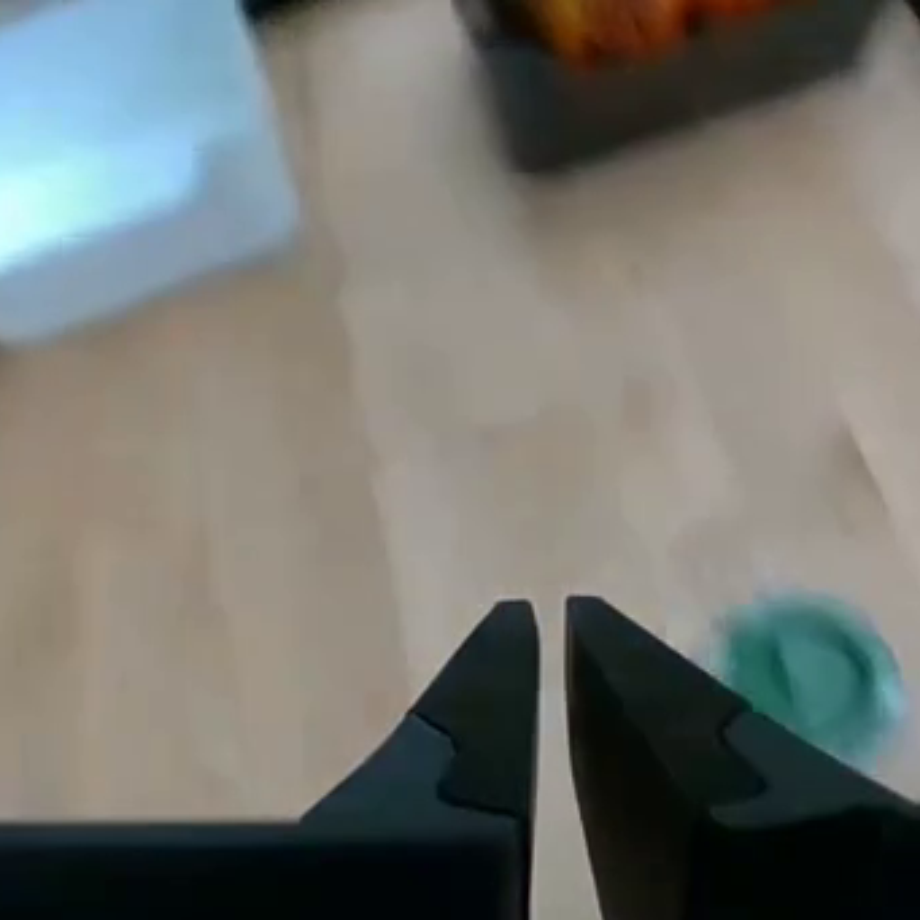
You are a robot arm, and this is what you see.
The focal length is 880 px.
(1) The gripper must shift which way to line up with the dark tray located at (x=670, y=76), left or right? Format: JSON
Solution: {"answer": "right"}
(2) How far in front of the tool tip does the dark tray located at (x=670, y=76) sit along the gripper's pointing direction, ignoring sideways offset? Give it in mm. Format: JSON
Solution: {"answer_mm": 316}
